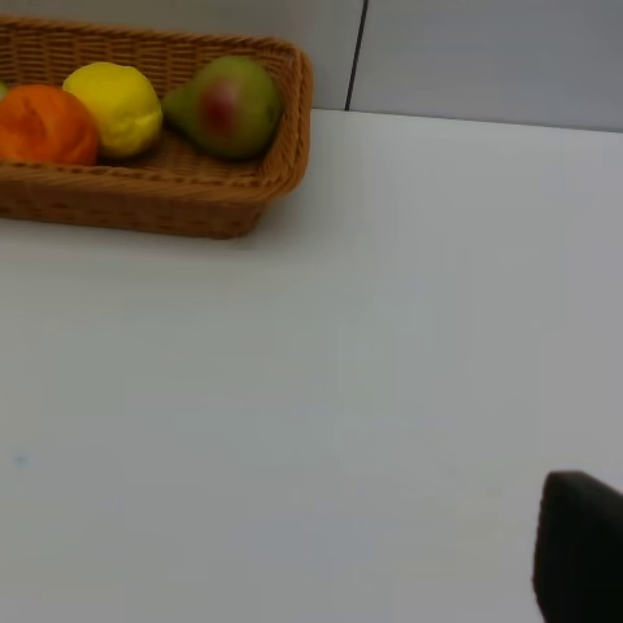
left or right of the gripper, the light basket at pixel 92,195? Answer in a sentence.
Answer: For alignment with the light basket at pixel 92,195, the direction of travel is left.
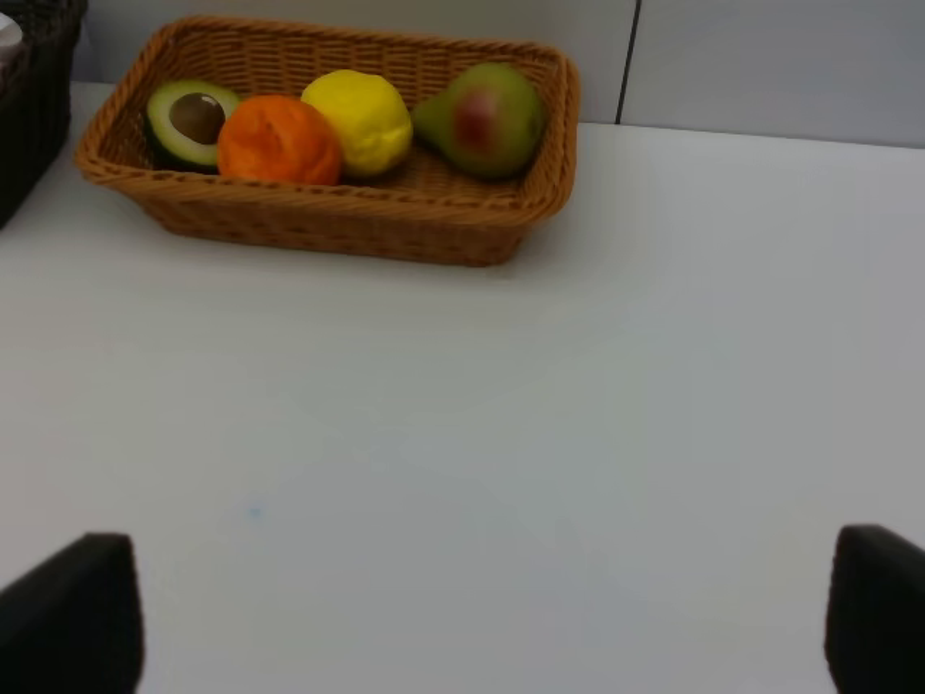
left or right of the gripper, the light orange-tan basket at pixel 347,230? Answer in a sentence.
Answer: For alignment with the light orange-tan basket at pixel 347,230, the direction of travel is left.
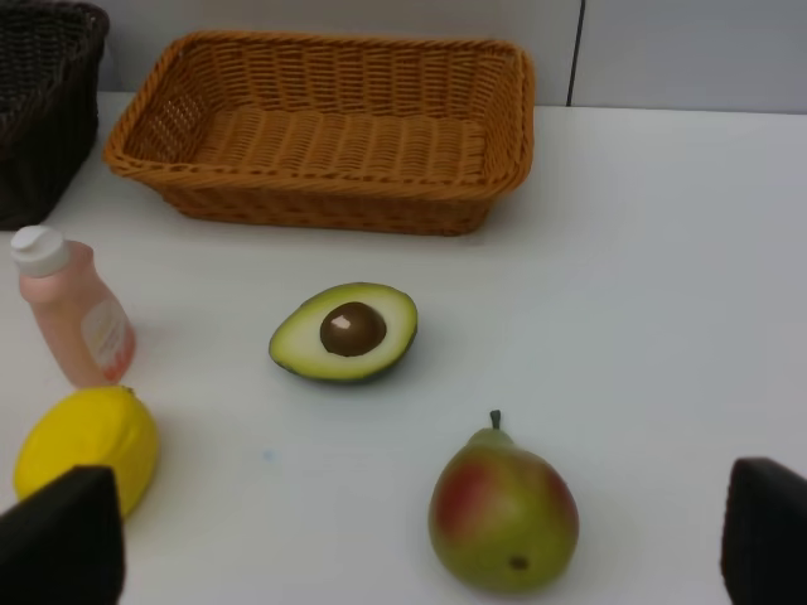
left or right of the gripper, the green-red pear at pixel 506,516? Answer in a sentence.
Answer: For alignment with the green-red pear at pixel 506,516, the direction of travel is right.
